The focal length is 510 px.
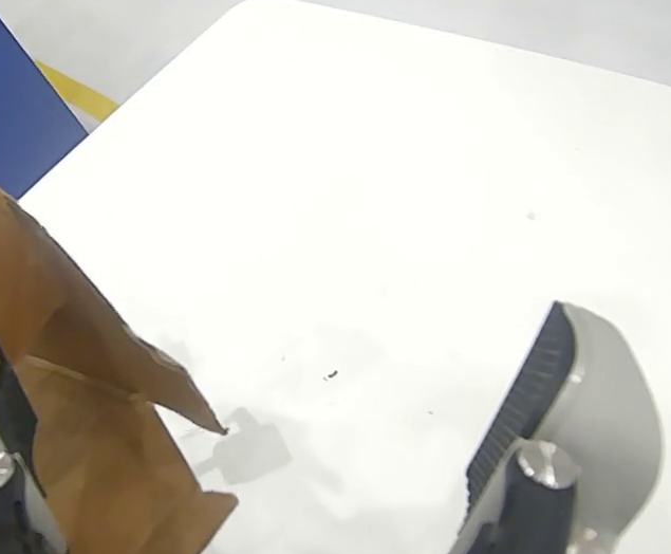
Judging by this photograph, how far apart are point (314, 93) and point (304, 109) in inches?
1.02

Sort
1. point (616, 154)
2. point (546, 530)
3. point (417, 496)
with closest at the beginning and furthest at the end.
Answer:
point (546, 530) < point (417, 496) < point (616, 154)

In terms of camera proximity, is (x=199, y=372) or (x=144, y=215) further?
(x=144, y=215)

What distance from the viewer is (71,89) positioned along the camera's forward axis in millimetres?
2064

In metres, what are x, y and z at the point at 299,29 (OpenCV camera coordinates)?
(-0.040, -0.318, 0.668)

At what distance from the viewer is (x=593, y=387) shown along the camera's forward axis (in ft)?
0.281

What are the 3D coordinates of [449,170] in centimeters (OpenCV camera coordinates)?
(10.5, -9.6, 49.1)

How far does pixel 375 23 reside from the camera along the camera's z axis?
2.099 ft

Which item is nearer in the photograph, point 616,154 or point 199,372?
point 199,372

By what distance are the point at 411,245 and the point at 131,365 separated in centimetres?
33.2

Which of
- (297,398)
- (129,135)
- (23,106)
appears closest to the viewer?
(297,398)

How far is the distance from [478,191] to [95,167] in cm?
43.4

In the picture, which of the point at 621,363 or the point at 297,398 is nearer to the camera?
the point at 621,363

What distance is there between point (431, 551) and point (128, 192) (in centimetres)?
46.1

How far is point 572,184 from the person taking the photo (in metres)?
0.460

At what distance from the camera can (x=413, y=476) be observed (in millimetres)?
347

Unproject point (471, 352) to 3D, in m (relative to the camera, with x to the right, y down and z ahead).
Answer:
(0.101, 0.055, 0.392)

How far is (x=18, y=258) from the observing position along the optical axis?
113mm

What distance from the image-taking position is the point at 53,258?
12.1 cm

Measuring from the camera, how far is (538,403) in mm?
90

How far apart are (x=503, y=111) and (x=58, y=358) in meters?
0.476

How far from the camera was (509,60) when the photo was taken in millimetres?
559
